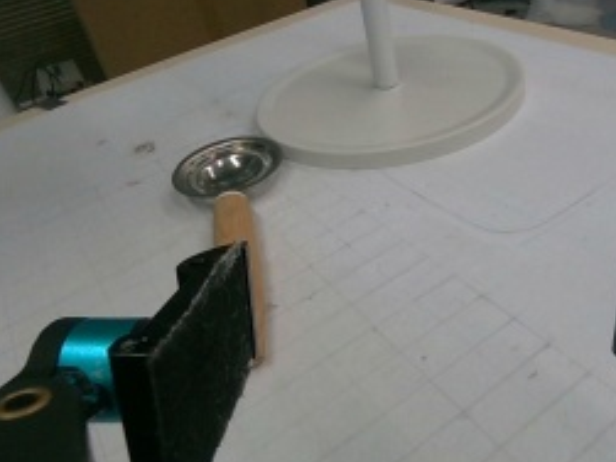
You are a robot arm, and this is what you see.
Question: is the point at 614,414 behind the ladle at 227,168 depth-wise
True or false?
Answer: False.

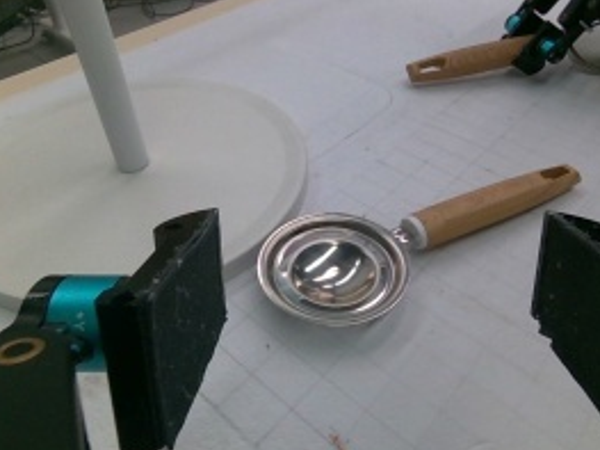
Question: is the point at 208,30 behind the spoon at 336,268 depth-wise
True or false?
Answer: True.

